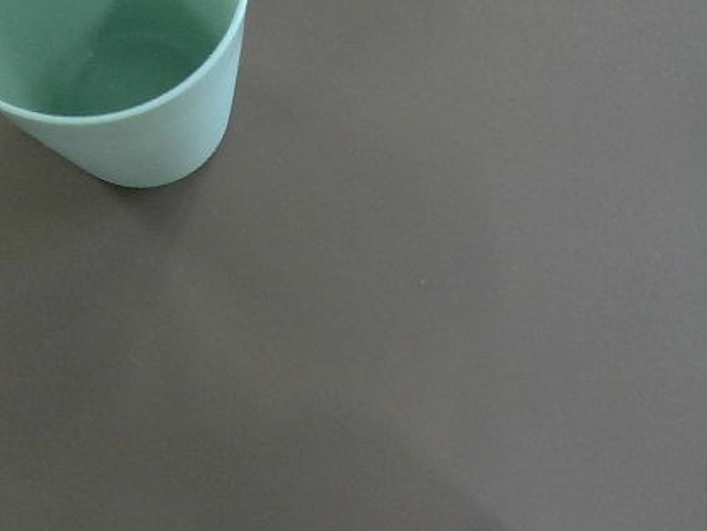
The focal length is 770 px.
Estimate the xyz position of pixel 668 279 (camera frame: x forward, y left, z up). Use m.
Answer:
(0.267, -0.109, -0.005)

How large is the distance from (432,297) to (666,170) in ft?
0.318

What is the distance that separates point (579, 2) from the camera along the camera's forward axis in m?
0.285

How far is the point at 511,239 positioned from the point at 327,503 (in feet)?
0.353

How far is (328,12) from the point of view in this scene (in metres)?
0.274

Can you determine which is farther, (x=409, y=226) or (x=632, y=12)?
(x=632, y=12)

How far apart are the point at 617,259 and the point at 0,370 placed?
0.206 m

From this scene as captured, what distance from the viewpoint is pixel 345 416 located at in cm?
24.6

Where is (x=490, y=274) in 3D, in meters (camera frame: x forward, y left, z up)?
(0.260, -0.046, -0.003)

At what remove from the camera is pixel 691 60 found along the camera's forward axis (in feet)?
0.934

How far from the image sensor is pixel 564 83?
0.277 metres

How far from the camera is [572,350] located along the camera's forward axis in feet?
0.846

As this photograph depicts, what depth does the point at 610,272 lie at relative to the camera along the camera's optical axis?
10.43 inches

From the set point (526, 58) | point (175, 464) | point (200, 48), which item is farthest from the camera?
point (526, 58)

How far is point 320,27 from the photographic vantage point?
0.272 metres

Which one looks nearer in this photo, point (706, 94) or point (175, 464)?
point (175, 464)

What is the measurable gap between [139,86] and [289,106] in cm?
5.1

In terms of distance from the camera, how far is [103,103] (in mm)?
259

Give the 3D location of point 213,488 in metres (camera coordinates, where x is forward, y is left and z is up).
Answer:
(0.237, 0.044, -0.070)

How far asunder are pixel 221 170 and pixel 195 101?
6.8cm

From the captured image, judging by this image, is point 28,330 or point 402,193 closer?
point 28,330

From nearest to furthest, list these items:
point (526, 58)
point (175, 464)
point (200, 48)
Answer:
point (175, 464) → point (200, 48) → point (526, 58)

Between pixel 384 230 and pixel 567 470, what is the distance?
0.328ft
